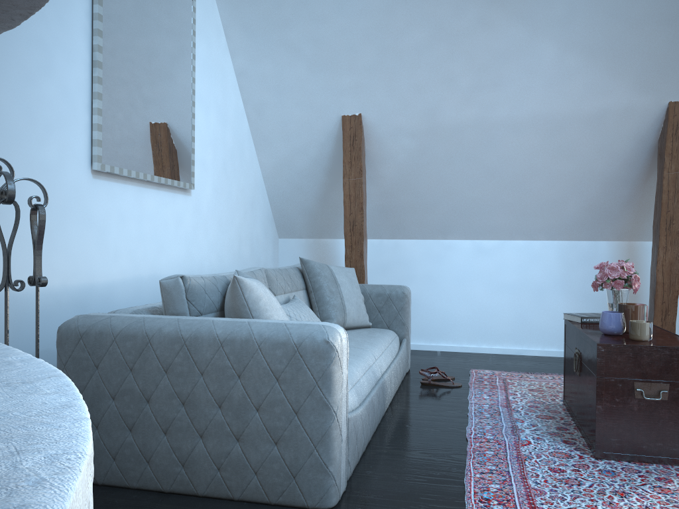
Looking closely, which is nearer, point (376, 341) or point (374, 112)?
point (376, 341)

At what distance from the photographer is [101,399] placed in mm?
2125

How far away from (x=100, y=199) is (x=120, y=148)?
0.28 m

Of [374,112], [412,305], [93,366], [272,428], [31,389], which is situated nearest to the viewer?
[31,389]

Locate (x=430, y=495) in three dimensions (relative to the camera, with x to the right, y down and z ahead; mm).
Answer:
(325, 859, 2097)

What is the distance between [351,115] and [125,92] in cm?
187

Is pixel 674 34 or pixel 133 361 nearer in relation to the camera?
pixel 133 361

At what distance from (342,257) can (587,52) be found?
251 cm

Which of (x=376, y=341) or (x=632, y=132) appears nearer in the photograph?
(x=376, y=341)

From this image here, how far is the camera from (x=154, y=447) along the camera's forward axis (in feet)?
6.82

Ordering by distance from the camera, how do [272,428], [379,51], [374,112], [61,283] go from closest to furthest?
[272,428], [61,283], [379,51], [374,112]

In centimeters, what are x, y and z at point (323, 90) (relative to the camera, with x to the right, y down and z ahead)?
(-11, -120, 429)

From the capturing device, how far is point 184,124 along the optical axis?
351 centimetres

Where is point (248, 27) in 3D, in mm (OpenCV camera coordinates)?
(-631, -1572, 4071)

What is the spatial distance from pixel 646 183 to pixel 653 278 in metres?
0.72

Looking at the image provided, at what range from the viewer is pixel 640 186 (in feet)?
14.3

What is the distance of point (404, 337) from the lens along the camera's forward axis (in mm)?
4077

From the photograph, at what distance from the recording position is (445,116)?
426cm

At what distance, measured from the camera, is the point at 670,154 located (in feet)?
13.0

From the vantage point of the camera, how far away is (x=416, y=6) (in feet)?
12.4

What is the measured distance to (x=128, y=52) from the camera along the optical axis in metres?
2.94

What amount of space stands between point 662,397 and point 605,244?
8.39 ft

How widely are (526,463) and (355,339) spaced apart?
1.28 meters
